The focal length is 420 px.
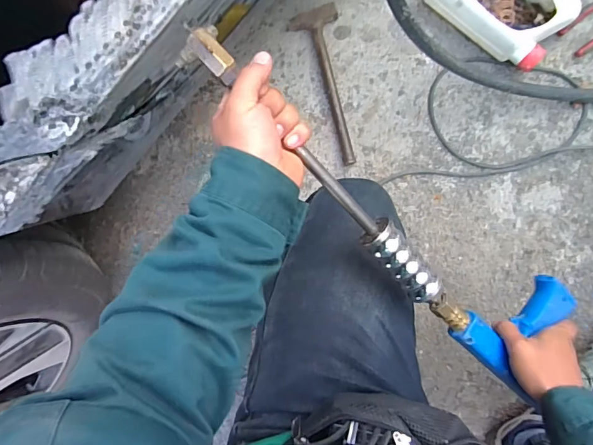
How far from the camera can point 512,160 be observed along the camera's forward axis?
0.723m

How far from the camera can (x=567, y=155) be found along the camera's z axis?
0.706m

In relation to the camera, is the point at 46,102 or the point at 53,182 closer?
the point at 46,102

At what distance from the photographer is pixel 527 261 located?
2.352 feet

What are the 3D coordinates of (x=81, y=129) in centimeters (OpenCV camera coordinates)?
(-18.5, -8.1, 38.2)

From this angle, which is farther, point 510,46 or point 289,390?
point 510,46

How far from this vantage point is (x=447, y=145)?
0.744 m

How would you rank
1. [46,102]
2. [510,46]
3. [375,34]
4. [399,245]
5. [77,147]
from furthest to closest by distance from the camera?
1. [375,34]
2. [510,46]
3. [399,245]
4. [77,147]
5. [46,102]

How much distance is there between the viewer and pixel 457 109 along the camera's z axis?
74.2 cm

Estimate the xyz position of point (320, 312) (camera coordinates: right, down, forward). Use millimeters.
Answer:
(29, 105, 488)

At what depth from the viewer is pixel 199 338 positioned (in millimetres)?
323

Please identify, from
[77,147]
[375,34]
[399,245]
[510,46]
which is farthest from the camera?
[375,34]

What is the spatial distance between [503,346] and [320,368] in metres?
0.224

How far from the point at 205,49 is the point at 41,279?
33.5 centimetres

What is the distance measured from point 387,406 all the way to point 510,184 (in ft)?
1.644

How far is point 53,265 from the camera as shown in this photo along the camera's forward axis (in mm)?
540

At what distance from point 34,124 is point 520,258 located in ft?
2.359

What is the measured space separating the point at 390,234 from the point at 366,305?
0.355 feet

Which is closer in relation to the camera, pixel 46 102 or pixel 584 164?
pixel 46 102

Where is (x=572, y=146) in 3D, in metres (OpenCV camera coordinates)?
(0.484, -0.133, 0.705)

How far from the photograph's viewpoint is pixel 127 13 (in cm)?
33.6

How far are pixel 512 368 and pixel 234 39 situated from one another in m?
0.714

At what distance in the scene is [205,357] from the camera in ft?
1.076
